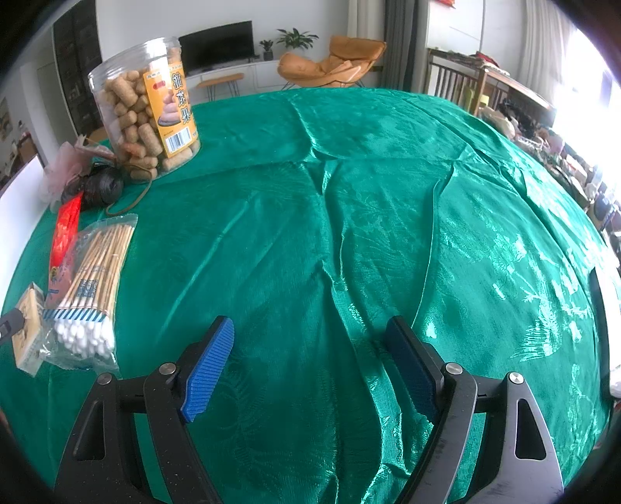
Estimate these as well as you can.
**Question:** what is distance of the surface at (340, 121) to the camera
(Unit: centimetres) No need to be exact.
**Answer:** 28

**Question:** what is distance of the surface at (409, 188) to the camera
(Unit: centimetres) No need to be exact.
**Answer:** 18

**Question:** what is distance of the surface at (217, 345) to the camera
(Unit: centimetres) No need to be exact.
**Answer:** 9

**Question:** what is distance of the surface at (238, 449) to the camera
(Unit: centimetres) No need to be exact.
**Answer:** 8

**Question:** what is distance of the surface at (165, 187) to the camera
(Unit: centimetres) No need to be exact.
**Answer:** 20

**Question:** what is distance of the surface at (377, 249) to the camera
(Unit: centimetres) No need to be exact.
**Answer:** 14

